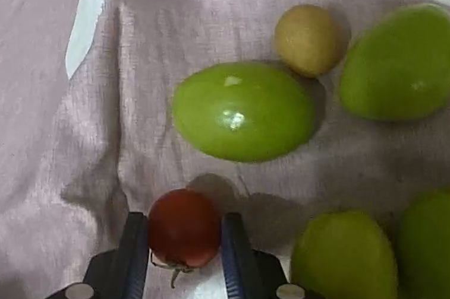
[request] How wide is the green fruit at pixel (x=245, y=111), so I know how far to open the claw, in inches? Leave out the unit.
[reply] 1.3
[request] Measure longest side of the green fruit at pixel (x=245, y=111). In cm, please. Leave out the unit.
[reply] 5.0
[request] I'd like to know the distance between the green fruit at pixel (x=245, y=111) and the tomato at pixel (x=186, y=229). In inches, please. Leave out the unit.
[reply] 1.7
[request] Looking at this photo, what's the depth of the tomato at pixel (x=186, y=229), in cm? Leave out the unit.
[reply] 11.9
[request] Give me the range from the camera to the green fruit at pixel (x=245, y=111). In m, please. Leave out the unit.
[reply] 0.111
